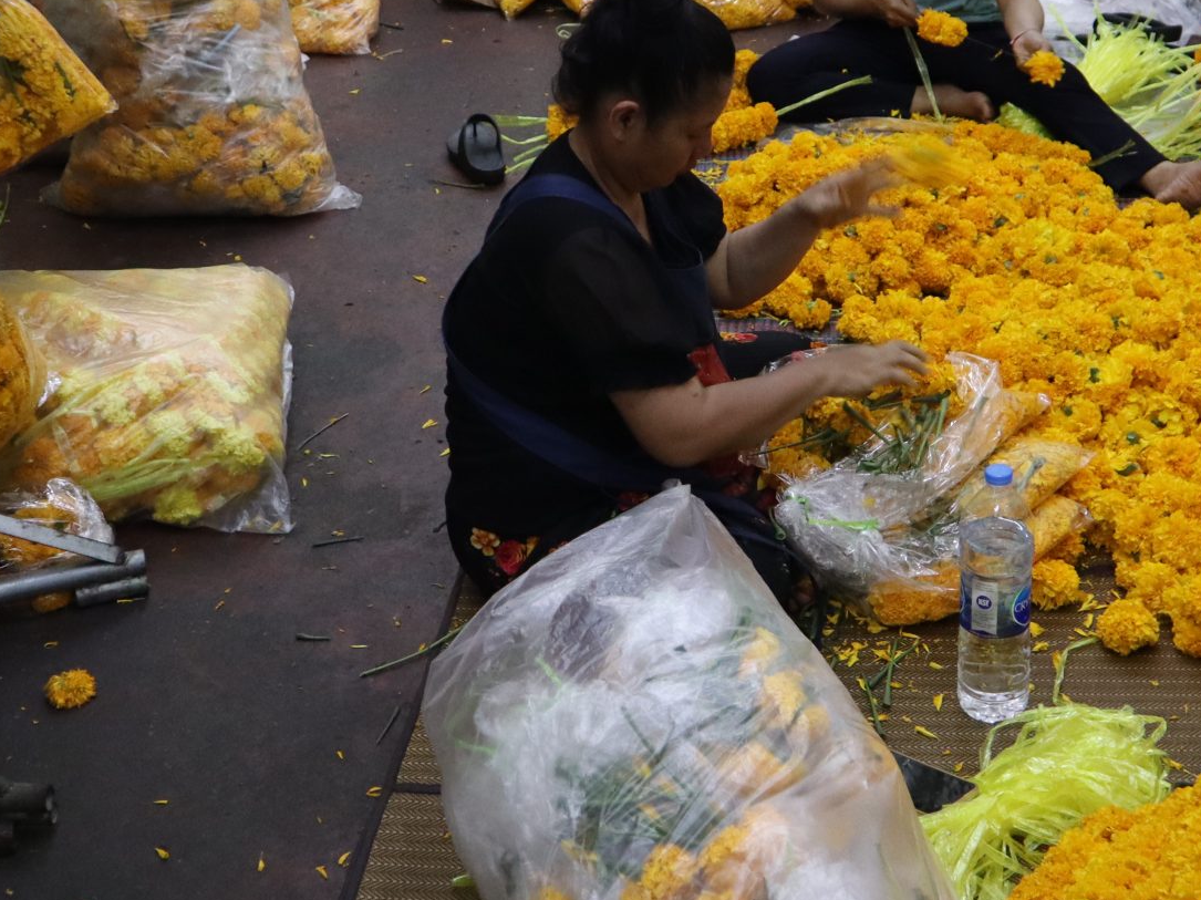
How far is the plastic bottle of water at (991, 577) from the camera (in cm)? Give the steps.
Endpoints: (998, 460), (994, 724)
Physical size ≈ 39.9 cm
Apparent size = √((998 − 994)² + (724 − 460)²) = 264 px
Focal length ≈ 1930 px
Depth = focal length × physical size / apparent size = 1930 × 39.9 / 264 = 291.7 cm
